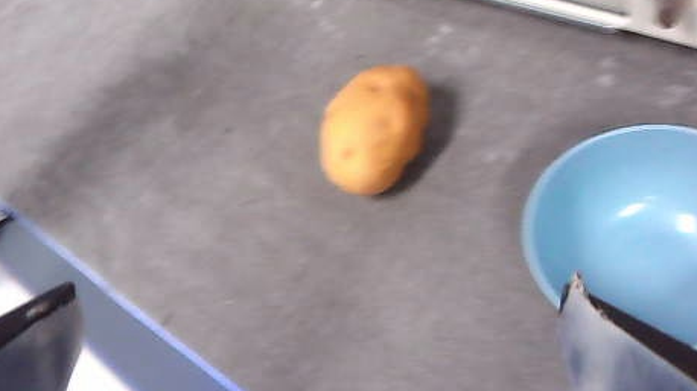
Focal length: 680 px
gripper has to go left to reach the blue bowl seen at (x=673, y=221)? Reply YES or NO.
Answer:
NO.
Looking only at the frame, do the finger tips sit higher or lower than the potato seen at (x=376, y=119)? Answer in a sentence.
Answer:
The finger tips are lower in the frame.
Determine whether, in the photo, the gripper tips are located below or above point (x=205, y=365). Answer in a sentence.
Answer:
The gripper tips appear above point (x=205, y=365) in the photo.
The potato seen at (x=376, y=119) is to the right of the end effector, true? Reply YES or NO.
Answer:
YES.
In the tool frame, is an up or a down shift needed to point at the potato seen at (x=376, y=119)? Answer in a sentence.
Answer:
To aim directly at the potato seen at (x=376, y=119), the end effector must shift, in its own frame, down.
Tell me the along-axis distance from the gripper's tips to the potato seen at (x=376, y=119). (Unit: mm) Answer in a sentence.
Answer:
The remaining forward travel before the fingers are even with the potato seen at (x=376, y=119) is 303 mm.
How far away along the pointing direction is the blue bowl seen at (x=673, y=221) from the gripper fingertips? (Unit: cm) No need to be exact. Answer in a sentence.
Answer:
Projected onto the approach axis, the distance from the fingertips to the blue bowl seen at (x=673, y=221) comes to 23 cm.
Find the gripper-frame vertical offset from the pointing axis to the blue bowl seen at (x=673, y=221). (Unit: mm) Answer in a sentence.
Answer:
For the arm to point straight at the blue bowl seen at (x=673, y=221), its up/down shift in the tool frame is 91 mm down.
